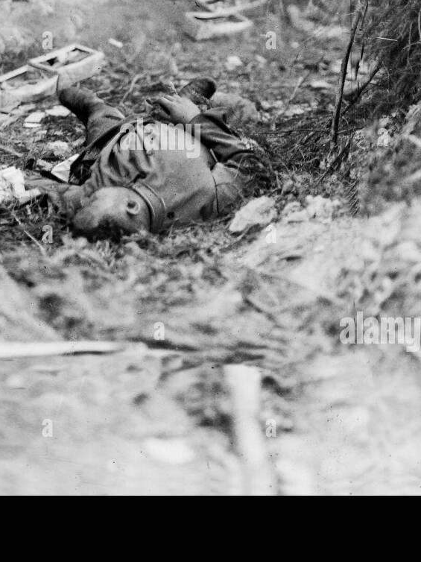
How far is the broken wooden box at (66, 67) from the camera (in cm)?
521.9
